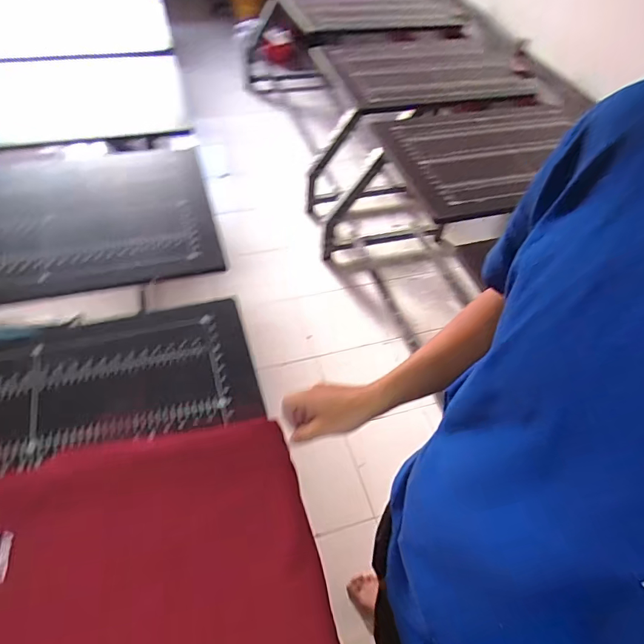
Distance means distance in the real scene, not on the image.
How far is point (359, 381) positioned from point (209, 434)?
3.975 feet

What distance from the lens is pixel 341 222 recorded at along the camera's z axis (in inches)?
84.42

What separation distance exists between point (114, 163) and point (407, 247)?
4.970 ft

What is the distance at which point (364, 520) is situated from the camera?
1422mm

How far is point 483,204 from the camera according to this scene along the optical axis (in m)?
1.040

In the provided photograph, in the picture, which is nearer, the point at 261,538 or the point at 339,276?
the point at 261,538

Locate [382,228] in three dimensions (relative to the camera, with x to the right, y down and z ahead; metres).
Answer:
(0.297, -0.459, 2.272)

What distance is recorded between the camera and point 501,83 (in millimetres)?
1494

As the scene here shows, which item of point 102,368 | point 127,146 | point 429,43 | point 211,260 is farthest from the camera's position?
point 429,43

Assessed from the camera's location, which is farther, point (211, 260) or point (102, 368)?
point (211, 260)

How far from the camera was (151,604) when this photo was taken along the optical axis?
537mm

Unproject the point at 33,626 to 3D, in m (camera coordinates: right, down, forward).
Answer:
(-0.311, 0.328, 0.498)

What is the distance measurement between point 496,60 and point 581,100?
0.368 metres

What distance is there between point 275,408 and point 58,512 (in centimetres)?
115.8

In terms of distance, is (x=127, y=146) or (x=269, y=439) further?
(x=127, y=146)

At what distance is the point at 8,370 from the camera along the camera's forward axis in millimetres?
695

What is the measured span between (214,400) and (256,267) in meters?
1.472

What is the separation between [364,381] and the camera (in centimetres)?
180.4

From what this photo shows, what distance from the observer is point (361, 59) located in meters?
1.467

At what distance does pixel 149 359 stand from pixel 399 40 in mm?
1505

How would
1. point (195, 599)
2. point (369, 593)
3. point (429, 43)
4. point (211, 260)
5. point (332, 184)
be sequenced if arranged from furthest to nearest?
point (332, 184)
point (429, 43)
point (369, 593)
point (211, 260)
point (195, 599)

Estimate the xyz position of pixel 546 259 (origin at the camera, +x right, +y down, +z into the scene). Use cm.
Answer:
(15.0, -4.2, 30.9)

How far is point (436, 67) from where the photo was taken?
1.502 m
